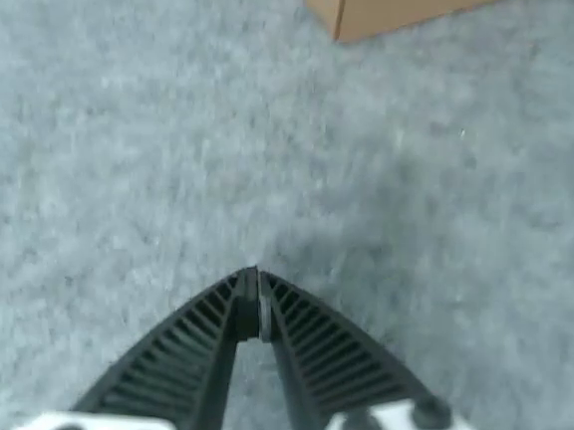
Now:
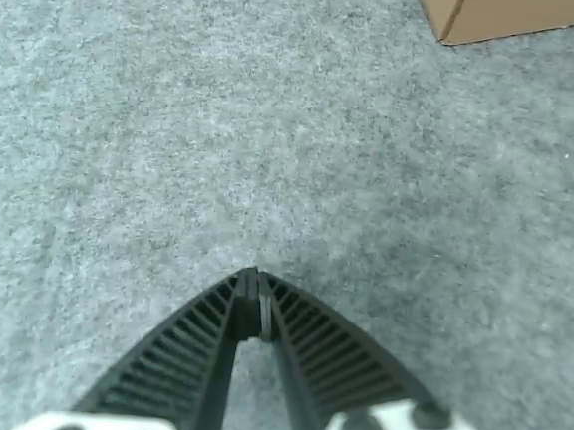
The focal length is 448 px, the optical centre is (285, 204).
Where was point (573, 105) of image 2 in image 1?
[464, 85]
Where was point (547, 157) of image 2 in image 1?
[445, 138]
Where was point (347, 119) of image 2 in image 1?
[252, 127]
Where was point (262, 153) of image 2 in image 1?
[171, 171]
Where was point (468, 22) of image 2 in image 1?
[356, 19]
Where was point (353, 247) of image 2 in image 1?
[270, 250]
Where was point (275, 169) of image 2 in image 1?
[185, 185]
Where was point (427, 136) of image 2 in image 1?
[330, 133]
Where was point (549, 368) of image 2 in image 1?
[467, 337]
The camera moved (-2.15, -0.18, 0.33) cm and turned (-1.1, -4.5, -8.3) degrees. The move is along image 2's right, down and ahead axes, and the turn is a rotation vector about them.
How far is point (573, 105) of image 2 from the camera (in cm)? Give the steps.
In image 1: (464, 85)
Lens distortion: small
With the camera's turn undone = (464, 85) rotated by (1.1, 4.5, 8.3) degrees = (524, 102)
Shift in x = 524 - 573 = -49 px
Pixels from centre = 524 - 285 = 239 px
Depth = (focal length * move right - pixels from centre * move ahead) / shift = (448 * (-2.15) - 239 * 0.33) / (-49) = (-963.2 - 78.87) / (-49) = -1042.07 / (-49) = 21.3 cm
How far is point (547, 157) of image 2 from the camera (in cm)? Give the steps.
In image 1: (445, 138)
Lens distortion: small
With the camera's turn undone = (445, 138) rotated by (1.1, 4.5, 8.3) degrees = (495, 154)
Shift in x = 495 - 547 = -52 px
Pixels from centre = 495 - 285 = 210 px
Depth = (focal length * move right - pixels from centre * move ahead) / shift = (448 * (-2.15) - 210 * 0.33) / (-52) = (-963.2 - 69.3) / (-52) = -1032.5 / (-52) = 19.9 cm
